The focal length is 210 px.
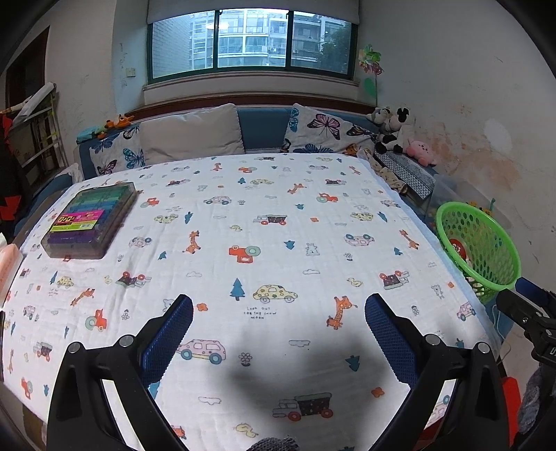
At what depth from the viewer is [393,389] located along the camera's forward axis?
0.518ft

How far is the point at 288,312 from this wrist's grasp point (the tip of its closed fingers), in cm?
11.9

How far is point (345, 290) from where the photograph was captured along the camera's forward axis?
0.261 meters

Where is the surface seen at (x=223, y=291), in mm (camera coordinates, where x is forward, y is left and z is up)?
(252, 66, -69)

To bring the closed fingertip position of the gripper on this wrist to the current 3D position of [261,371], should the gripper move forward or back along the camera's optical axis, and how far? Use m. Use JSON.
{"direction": "forward", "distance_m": 0.051}

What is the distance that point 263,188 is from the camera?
0.445 meters

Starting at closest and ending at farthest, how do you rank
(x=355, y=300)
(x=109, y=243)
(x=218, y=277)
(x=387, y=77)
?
(x=355, y=300) < (x=218, y=277) < (x=109, y=243) < (x=387, y=77)

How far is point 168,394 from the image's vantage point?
0.489 ft

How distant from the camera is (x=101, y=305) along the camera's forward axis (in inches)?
8.20

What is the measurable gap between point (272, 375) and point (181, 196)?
380mm

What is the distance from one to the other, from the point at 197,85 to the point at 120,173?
1.476 m

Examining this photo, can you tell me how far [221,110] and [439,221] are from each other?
1158 mm

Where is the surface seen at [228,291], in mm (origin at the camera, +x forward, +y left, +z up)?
(253, 60, -68)

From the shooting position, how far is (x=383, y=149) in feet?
3.998

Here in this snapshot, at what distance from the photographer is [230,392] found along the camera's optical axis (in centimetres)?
16.2

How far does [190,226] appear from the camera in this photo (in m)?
0.345

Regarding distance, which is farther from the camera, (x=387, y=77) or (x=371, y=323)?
(x=387, y=77)

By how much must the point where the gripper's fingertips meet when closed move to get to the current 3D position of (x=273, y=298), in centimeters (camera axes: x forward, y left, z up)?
(11.9, 0.4, -4.0)

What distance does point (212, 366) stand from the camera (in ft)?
0.594

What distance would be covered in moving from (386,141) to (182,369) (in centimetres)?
153.4

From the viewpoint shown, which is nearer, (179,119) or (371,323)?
(371,323)

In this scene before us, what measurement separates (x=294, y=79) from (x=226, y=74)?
2.002ft

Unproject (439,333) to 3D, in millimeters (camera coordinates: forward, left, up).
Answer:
(201, -215, -130)

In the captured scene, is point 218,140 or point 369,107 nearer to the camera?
point 218,140

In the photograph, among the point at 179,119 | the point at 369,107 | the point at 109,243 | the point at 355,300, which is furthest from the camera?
the point at 369,107

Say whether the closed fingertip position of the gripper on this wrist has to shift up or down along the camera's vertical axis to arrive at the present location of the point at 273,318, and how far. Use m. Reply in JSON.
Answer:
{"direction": "down", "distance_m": 0.058}

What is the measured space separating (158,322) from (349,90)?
2.315 m
